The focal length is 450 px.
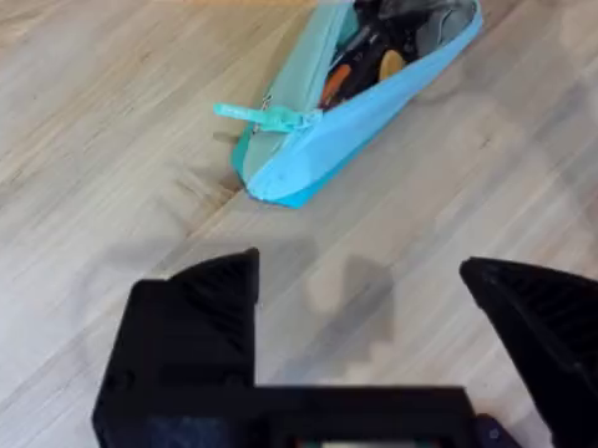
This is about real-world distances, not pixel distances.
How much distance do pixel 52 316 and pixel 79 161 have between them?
0.434 ft

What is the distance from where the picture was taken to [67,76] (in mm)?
383

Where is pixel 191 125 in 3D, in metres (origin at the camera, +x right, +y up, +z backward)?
(-0.096, 0.088, -0.398)

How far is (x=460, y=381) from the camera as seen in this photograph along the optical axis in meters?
0.415

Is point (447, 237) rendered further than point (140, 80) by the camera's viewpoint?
Yes

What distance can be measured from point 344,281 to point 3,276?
0.287m

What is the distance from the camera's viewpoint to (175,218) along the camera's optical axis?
1.263ft

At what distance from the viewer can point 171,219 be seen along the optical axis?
0.384 m

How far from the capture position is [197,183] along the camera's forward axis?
39.2 cm

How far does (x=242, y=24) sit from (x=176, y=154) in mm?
139

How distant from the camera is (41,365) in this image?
0.349 metres

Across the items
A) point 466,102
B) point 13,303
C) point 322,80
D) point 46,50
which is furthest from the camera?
point 466,102

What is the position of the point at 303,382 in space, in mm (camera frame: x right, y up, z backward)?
(3, -136, -389)

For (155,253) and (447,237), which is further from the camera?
(447,237)

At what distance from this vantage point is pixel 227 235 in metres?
0.391

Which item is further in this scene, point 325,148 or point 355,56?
point 355,56

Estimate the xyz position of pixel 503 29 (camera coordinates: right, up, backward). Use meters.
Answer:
(0.201, 0.193, -0.470)

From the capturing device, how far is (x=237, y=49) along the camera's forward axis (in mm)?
415

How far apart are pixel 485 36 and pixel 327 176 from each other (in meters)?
0.220

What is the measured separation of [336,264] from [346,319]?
0.049 m

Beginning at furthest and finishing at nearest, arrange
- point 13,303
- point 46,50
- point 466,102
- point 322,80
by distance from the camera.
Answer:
point 466,102 → point 46,50 → point 13,303 → point 322,80

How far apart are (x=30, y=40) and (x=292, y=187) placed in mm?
265

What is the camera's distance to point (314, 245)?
1.329 feet
